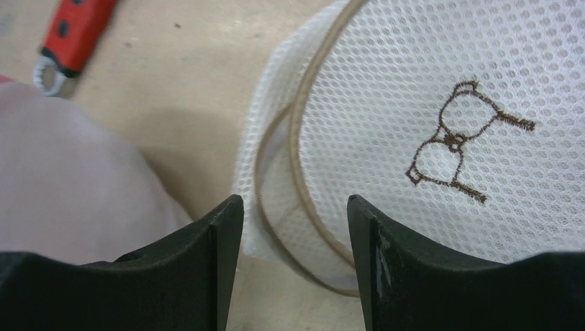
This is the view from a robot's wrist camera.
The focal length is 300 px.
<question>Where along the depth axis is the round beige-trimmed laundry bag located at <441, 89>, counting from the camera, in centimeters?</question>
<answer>14.5 cm</answer>
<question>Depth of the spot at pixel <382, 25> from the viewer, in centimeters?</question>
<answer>14.4 cm</answer>
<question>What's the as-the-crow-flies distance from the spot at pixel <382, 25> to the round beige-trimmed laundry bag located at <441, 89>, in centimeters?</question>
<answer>4.3 cm</answer>
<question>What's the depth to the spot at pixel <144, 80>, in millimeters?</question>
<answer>222 mm</answer>
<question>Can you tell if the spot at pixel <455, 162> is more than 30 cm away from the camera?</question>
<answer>No</answer>
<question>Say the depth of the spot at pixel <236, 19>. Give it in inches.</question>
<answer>7.8 in</answer>
